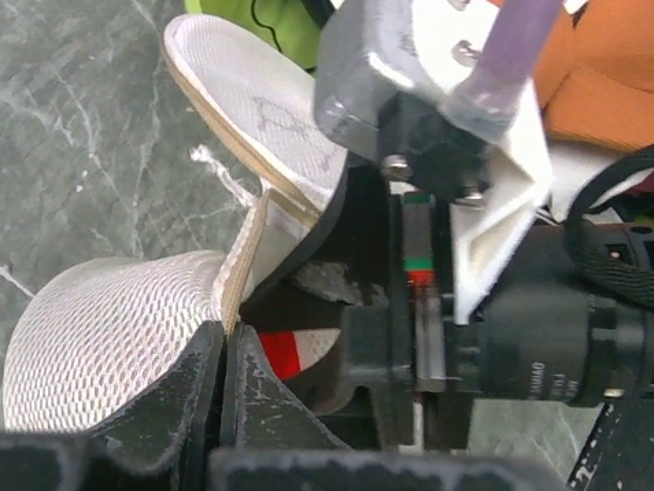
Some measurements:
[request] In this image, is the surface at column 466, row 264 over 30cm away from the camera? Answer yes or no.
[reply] No
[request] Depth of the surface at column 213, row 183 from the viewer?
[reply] Approximately 38.6cm.
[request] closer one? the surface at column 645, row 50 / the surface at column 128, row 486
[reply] The surface at column 128, row 486 is in front.
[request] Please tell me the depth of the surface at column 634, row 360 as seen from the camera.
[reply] The depth is 17.3cm.
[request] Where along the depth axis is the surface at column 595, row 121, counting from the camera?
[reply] It's roughly 31.7cm from the lens.
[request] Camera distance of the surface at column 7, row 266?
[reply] It's about 32.7cm away.
